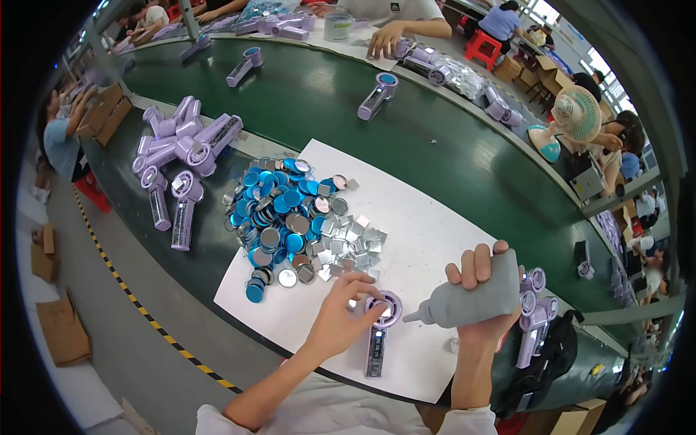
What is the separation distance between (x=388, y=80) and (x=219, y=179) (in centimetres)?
45.5

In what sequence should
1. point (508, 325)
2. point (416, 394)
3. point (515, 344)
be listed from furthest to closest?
point (515, 344) → point (416, 394) → point (508, 325)

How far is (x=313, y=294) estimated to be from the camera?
0.357 meters

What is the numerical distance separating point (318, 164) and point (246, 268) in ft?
0.771

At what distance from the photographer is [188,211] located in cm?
33.3

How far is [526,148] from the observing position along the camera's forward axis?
0.536 metres

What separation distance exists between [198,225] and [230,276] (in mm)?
130

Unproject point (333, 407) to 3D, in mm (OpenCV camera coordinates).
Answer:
(-45, 360, 333)

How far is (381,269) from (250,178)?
0.948 ft

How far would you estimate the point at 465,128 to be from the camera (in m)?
0.525

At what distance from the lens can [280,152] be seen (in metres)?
0.416

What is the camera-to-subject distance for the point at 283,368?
0.246m

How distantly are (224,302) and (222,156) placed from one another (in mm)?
298

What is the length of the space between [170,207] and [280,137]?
61.1 centimetres

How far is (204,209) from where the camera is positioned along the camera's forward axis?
1.215 ft

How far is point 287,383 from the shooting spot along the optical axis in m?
0.236

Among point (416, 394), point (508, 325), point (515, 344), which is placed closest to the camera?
point (508, 325)

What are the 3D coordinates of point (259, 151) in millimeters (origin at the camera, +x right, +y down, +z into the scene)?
(-200, -156, 408)

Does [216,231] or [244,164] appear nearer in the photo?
[216,231]

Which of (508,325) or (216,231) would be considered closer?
(508,325)

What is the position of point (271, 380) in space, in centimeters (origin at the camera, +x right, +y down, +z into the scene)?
(-11.7, 21.1, 23.5)

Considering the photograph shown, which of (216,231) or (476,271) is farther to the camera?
(216,231)

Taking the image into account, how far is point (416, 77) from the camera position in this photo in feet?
1.795
